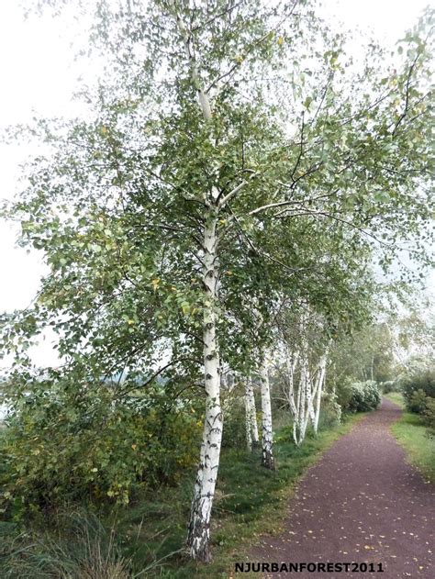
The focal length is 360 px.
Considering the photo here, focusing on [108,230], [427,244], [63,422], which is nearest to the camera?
[108,230]

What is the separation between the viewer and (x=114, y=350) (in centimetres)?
485

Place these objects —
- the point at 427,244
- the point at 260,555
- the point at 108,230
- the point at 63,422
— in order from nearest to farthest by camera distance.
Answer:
the point at 108,230 → the point at 63,422 → the point at 260,555 → the point at 427,244

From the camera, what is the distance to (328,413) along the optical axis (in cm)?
1717

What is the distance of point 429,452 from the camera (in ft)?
36.4

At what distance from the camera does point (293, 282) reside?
571cm

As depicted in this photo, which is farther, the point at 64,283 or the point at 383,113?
the point at 383,113

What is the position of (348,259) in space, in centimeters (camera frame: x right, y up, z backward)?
(225, 52, -614)

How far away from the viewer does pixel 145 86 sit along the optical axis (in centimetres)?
659

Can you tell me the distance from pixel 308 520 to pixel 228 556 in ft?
7.11

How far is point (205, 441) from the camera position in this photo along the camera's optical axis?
4.93 m

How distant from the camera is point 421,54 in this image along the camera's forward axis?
3.47m

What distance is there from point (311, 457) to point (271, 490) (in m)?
3.45

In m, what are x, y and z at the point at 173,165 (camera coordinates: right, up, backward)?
(-0.57, 1.61, -4.63)

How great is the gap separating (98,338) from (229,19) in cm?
557

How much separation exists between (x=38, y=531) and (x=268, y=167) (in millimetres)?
5703

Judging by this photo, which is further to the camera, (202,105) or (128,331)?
(202,105)

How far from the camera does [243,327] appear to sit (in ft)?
18.1

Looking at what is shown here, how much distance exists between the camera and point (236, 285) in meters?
5.43

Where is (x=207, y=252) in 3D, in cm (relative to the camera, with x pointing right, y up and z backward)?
(-14, 55, -532)

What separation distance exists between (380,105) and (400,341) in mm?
17876

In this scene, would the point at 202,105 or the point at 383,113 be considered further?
the point at 202,105

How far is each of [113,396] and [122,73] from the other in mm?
5981
